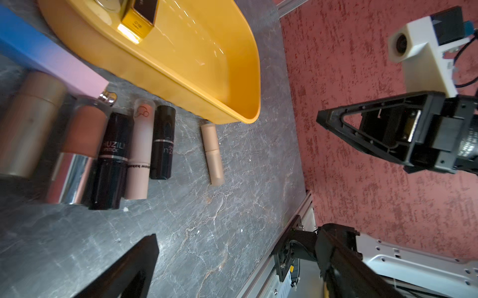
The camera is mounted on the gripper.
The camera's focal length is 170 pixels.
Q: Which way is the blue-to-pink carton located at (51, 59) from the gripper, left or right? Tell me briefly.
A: Easy: left.
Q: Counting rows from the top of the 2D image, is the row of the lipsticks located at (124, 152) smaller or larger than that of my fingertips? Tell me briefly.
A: The row number is smaller for the lipsticks located at (124, 152).
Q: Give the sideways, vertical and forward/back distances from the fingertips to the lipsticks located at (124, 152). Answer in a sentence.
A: It's 9.8cm left, 1.9cm up and 6.6cm forward.
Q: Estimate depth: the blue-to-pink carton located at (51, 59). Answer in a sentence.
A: Its depth is about 11.5cm.
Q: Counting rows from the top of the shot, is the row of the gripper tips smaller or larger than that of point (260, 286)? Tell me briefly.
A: The row number is smaller for the gripper tips.
